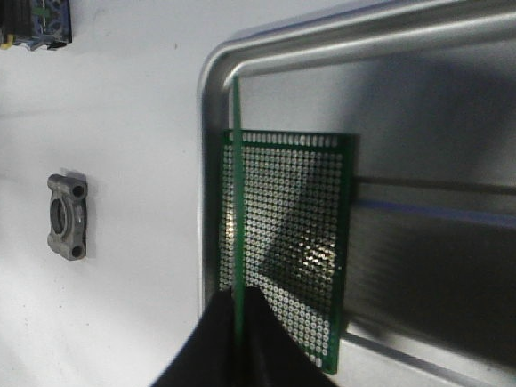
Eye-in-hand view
Are the fingertips left or right of the silver tray at (209, 107) from this viewpoint?
right

In the image, should the green circuit board at (237, 178) move up or down to reach the silver tray at (209, 107)?
up

